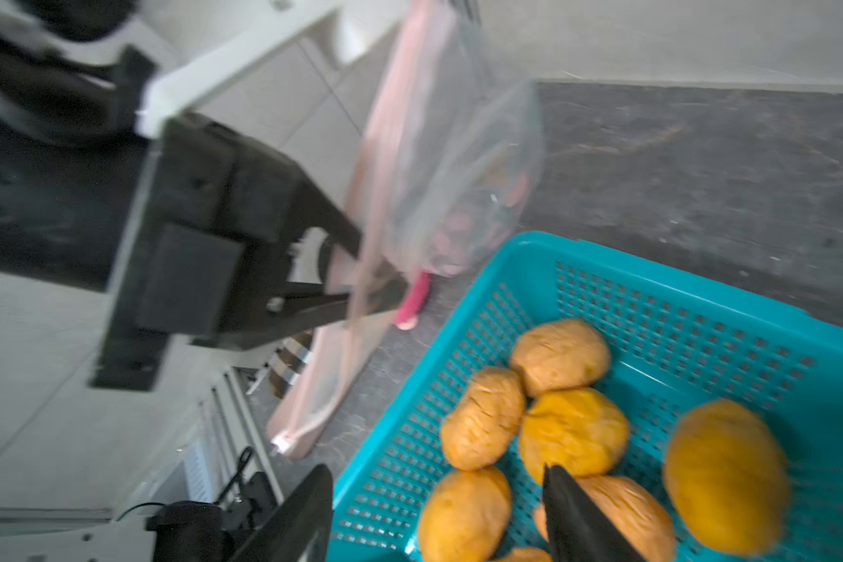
> left or right of the jaws: the teal plastic basket located at 699,302
Tell me briefly.
Right.
> Tell me how much farther the gripper must advance to line up with the teal plastic basket located at 699,302. Tell me briefly.
Approx. 127 mm.
